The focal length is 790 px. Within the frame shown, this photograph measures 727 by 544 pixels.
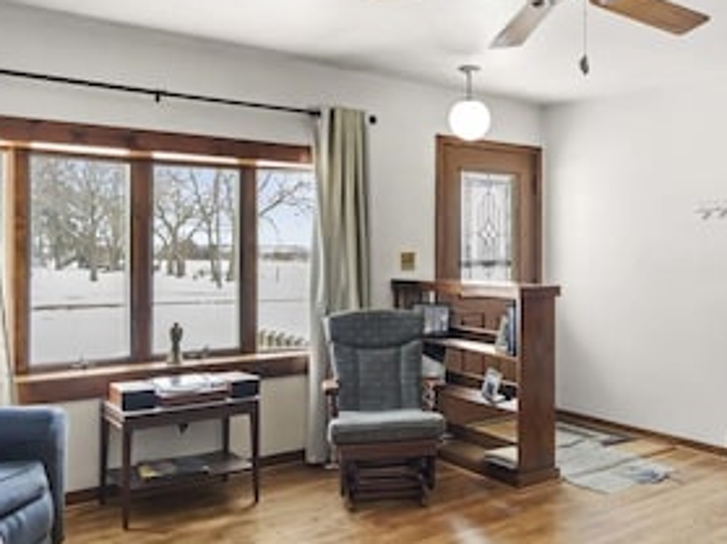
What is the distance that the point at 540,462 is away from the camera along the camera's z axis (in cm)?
455

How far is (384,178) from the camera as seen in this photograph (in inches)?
214

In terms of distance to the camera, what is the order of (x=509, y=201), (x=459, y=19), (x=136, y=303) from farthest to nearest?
(x=509, y=201), (x=136, y=303), (x=459, y=19)

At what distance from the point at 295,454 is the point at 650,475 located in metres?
2.20

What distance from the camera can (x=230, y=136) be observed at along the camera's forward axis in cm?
482

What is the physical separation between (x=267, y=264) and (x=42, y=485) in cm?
204

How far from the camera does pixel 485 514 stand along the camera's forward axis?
4091mm

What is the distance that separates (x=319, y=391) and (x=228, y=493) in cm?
82

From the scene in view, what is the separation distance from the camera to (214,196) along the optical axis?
494cm

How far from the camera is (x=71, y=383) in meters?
4.39

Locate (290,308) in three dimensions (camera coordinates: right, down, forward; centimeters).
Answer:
(-44, 23, 519)

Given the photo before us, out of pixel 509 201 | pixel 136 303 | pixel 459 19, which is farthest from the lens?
pixel 509 201

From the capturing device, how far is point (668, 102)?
5281 millimetres

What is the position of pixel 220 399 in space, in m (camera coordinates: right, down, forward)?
(-0.73, 0.67, 4.32)

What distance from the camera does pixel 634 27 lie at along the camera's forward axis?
3914mm

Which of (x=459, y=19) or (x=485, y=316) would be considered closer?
(x=459, y=19)

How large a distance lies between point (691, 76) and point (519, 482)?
288 cm

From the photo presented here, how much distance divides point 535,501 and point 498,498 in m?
0.20

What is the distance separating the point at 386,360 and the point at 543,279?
7.20 feet

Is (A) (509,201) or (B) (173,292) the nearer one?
(B) (173,292)

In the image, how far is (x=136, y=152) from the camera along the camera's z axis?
14.9ft

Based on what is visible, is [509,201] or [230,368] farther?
[509,201]

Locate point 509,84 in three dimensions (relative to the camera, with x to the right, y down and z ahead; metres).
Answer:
(1.06, -1.34, 5.50)
